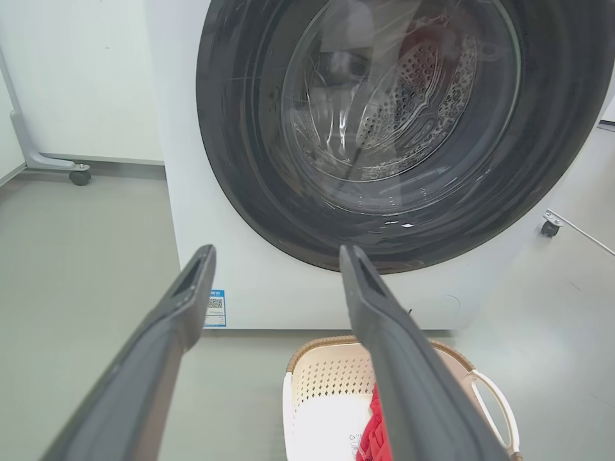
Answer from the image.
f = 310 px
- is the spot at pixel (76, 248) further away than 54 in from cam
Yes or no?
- No.
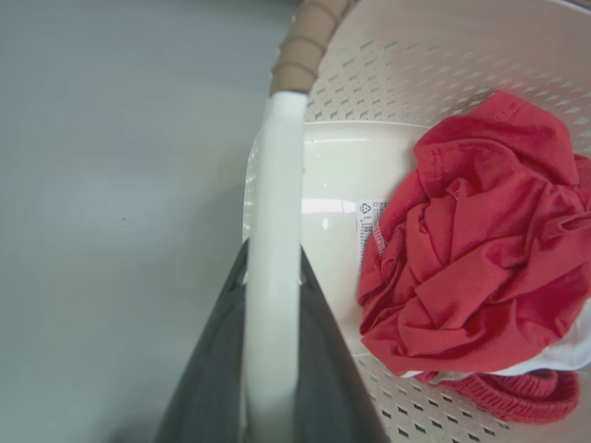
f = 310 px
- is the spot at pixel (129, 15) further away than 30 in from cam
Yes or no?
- No.
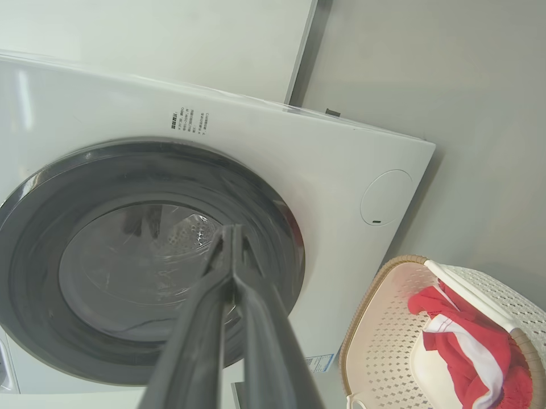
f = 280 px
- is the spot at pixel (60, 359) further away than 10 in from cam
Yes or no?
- Yes.
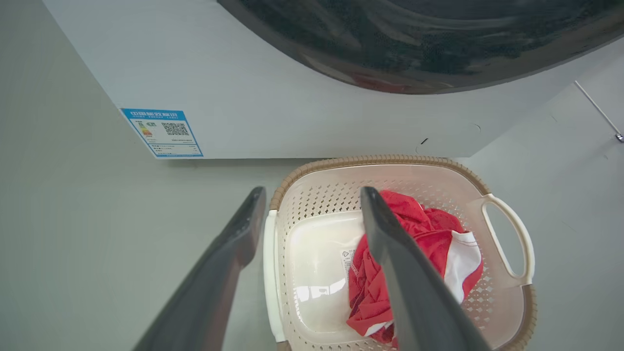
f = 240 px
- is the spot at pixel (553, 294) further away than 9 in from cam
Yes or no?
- Yes.
